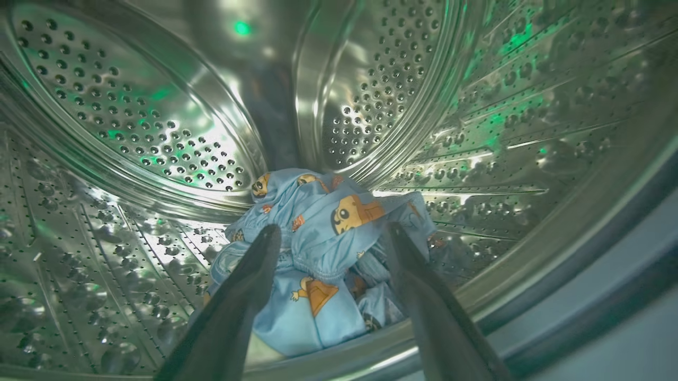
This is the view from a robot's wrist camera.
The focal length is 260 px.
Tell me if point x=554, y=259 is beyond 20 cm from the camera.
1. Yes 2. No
2.

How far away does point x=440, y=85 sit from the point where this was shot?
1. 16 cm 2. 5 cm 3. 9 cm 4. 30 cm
4.

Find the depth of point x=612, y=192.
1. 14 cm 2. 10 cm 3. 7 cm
2.

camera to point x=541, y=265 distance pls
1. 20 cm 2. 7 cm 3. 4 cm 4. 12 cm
4.

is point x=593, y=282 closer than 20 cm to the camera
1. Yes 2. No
1.

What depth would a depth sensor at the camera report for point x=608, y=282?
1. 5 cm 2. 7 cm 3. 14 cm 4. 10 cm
4.

